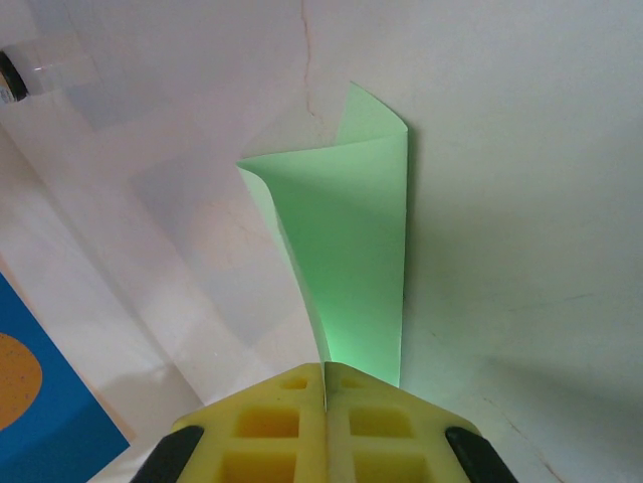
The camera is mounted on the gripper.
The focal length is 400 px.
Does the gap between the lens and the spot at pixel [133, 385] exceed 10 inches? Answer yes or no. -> Yes
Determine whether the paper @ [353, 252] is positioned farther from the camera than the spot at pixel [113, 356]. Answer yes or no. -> No
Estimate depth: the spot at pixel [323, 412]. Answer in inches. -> ~2.7 inches
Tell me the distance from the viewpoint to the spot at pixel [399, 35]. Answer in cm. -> ~7.6 centimetres
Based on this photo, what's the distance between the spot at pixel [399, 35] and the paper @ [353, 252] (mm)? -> ~59 millimetres
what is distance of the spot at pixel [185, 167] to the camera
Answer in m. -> ~0.186 metres
